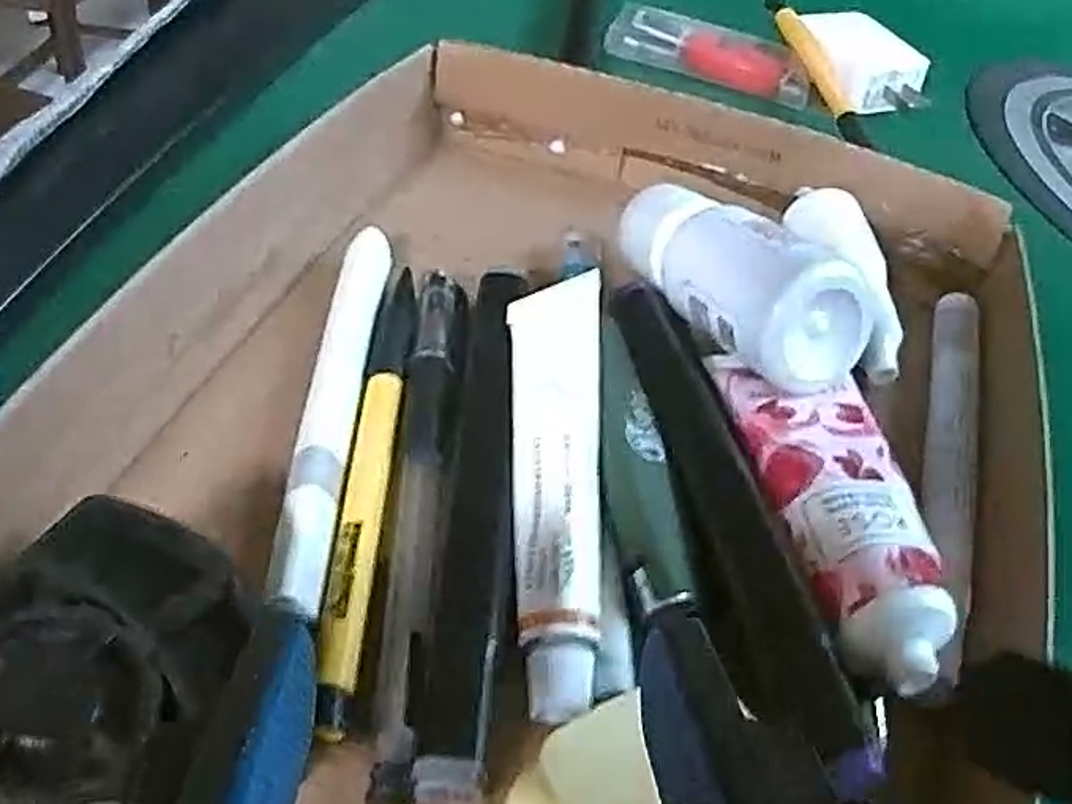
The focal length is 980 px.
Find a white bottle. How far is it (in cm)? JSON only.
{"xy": [752, 285], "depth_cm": 21.7}
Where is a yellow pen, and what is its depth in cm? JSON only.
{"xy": [384, 384], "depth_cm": 22.4}
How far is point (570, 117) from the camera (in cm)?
30.2
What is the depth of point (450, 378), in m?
0.228
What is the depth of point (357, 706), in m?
0.173
